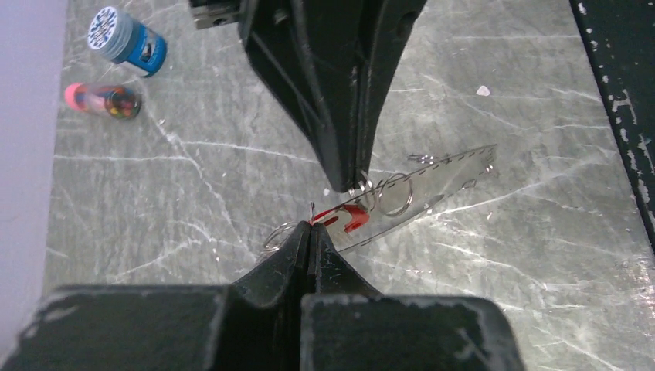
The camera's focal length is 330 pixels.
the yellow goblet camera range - not found
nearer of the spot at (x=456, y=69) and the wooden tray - wooden tray not visible
